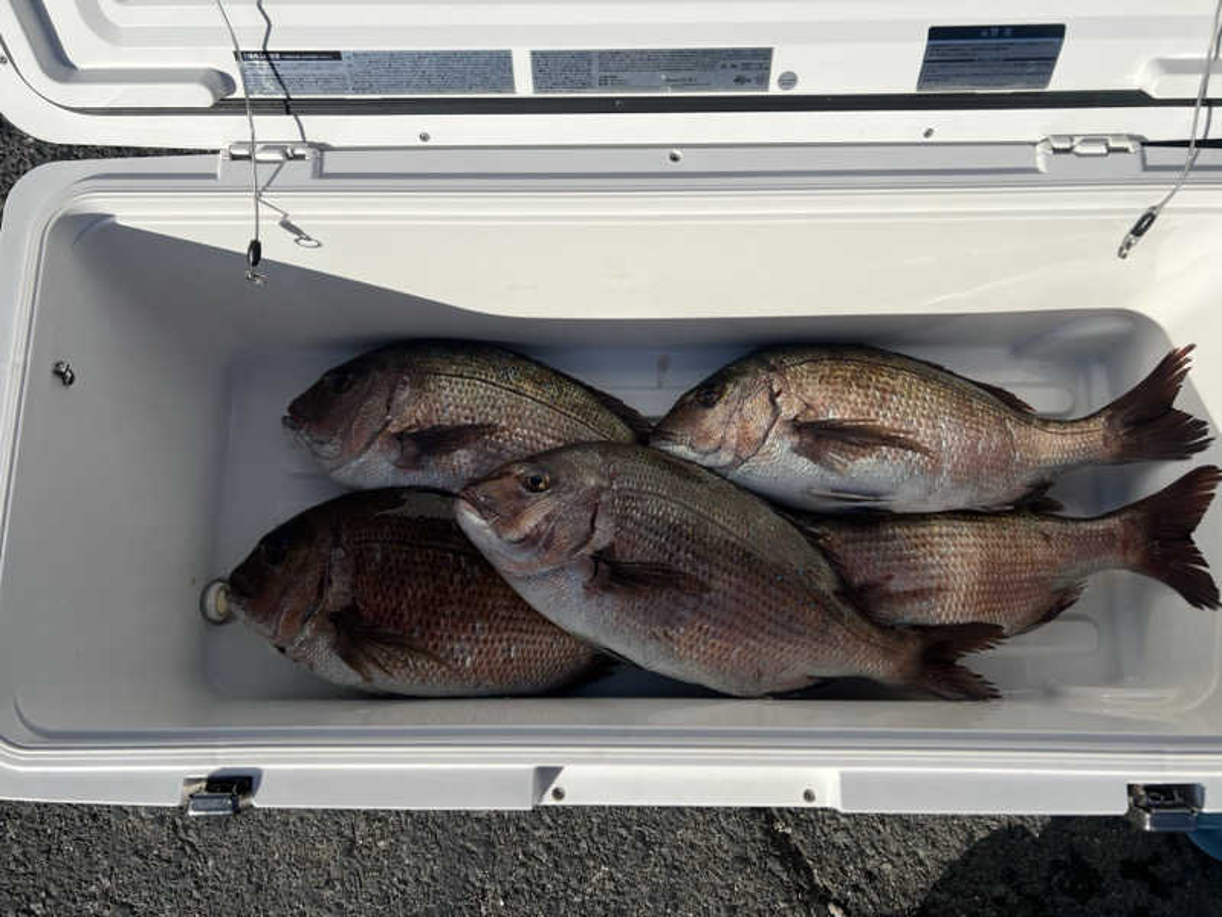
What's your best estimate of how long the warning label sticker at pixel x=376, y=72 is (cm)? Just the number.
21.0
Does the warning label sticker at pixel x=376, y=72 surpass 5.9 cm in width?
nope
